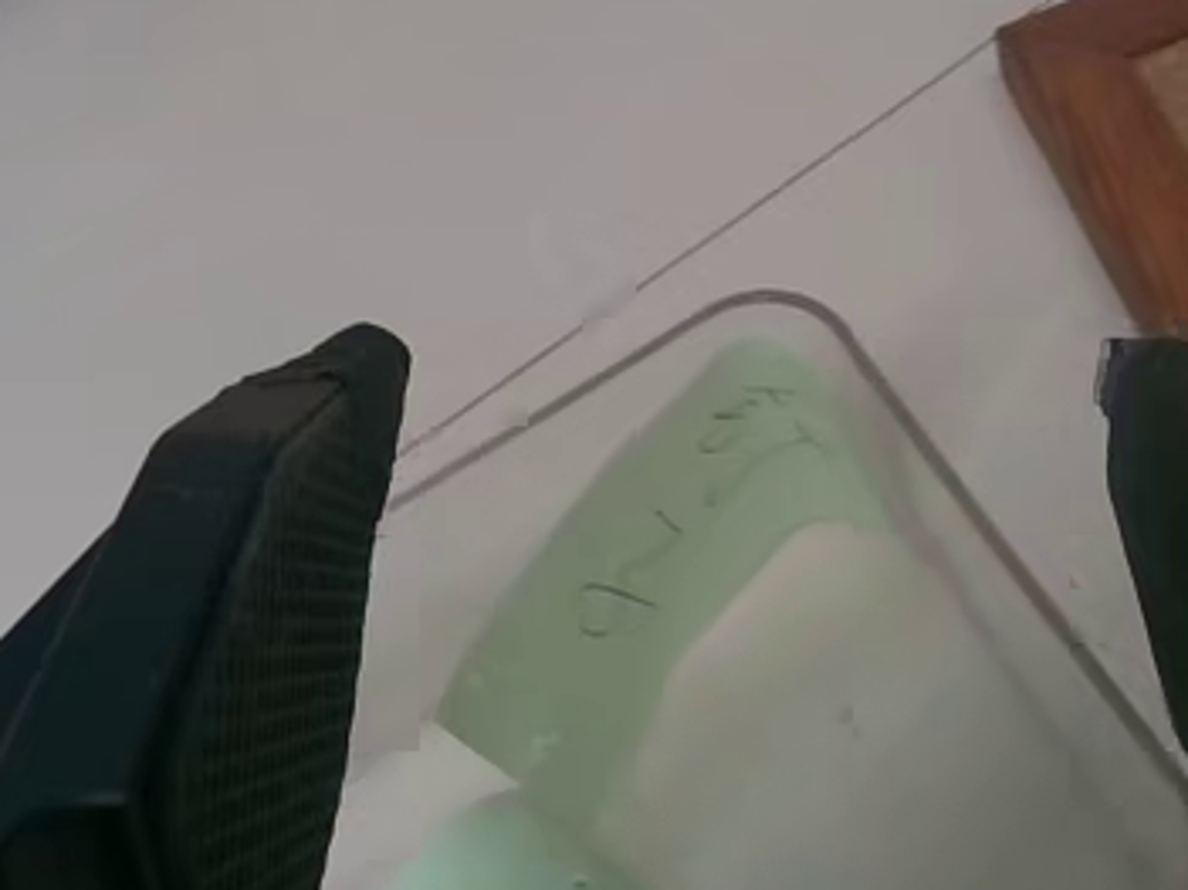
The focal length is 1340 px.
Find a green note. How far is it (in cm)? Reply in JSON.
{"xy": [746, 465], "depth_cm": 21.0}
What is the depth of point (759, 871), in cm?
18.3
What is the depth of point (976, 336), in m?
0.224
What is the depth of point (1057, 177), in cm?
23.1
